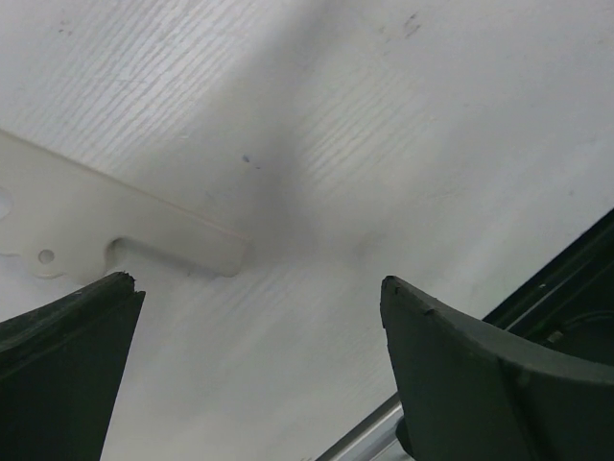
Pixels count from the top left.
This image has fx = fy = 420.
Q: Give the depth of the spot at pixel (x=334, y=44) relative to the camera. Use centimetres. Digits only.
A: 17.1
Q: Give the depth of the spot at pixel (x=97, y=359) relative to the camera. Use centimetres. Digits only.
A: 11.0
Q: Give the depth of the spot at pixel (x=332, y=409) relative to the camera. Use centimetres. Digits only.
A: 22.9
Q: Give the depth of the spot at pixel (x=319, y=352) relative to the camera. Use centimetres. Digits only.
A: 21.6
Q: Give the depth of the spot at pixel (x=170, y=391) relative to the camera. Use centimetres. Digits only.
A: 20.7
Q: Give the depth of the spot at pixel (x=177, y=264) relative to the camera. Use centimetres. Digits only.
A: 18.3
